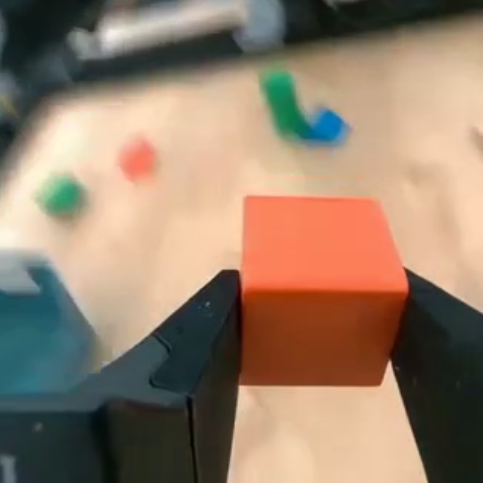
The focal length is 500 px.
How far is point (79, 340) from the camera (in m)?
0.348
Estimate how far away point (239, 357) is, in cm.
9.3
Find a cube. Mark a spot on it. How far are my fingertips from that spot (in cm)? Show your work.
Where the fingertips would meet: at (308, 300), depth ≈ 11.0 cm
Cube: at (325, 279), depth ≈ 9.3 cm
Ahead = object depth - fingertip depth = 9.3 - 11.0 = -1.7 cm
Right of the fingertips ≈ 0.2 cm
Down from the fingertips ≈ -0.7 cm
Distance = sqrt(ahead^2 + right^2 + down^2) = sqrt((-1.7)^2 + 0.2^2 + (-0.7)^2) = 1.8 cm
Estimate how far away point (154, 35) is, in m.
0.684
